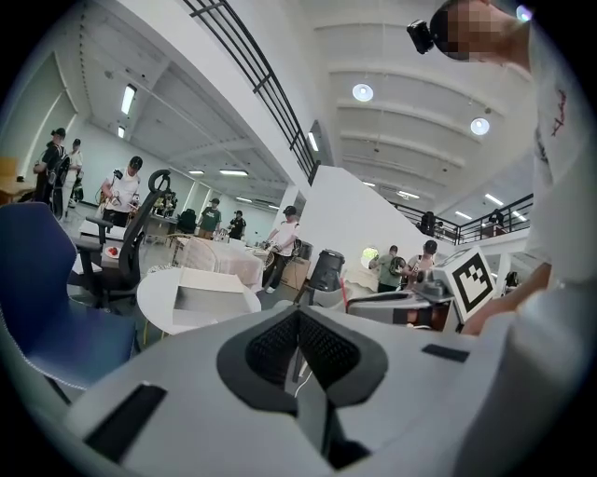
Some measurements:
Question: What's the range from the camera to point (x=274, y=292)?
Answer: 2.51 meters

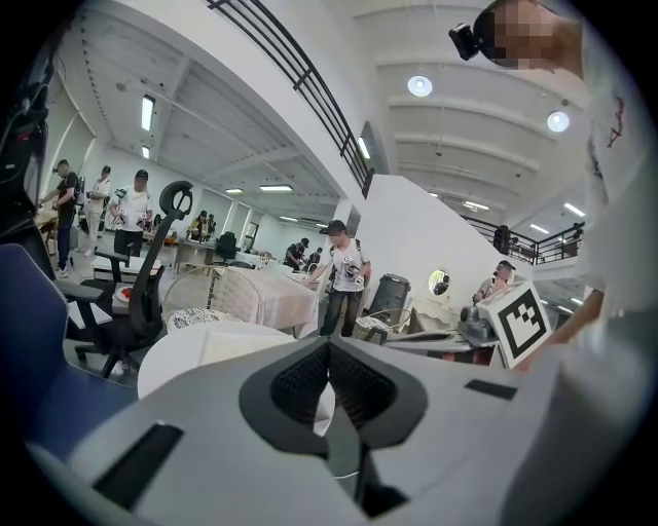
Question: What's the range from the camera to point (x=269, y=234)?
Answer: 5.79 meters

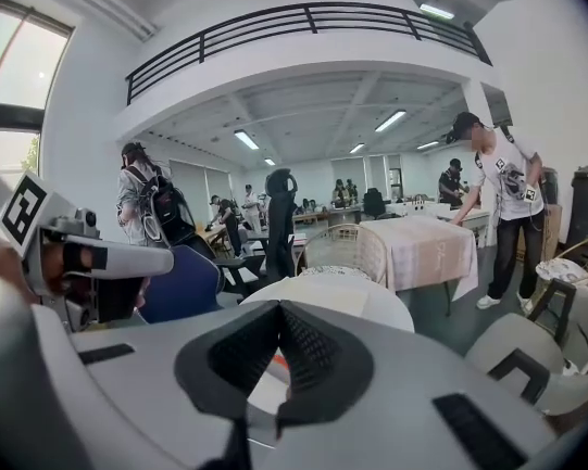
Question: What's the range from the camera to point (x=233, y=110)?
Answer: 2.26 meters

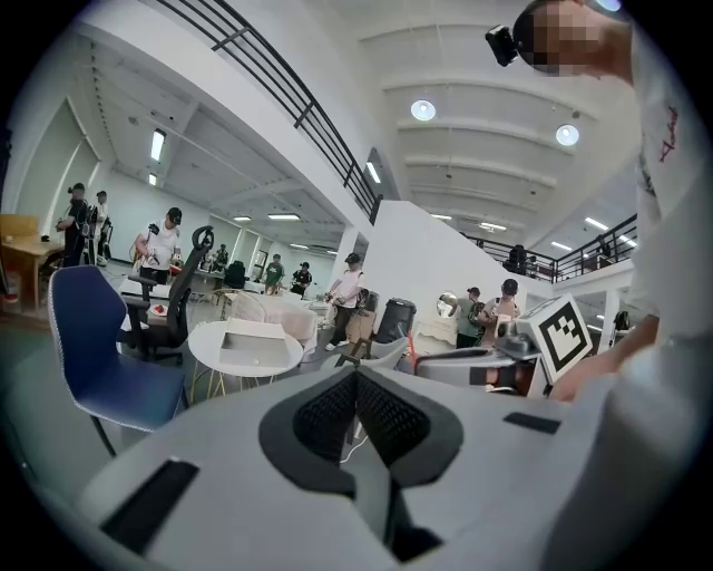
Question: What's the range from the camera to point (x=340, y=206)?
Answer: 3.02 meters

